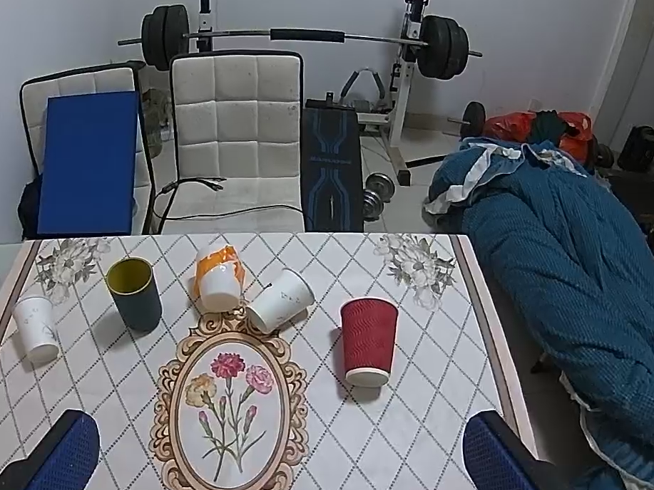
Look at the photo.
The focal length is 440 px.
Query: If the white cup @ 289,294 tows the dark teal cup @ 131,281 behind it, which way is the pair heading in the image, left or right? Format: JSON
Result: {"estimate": "right"}
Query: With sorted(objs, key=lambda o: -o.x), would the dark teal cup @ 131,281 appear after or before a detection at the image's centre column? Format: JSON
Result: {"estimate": "after"}
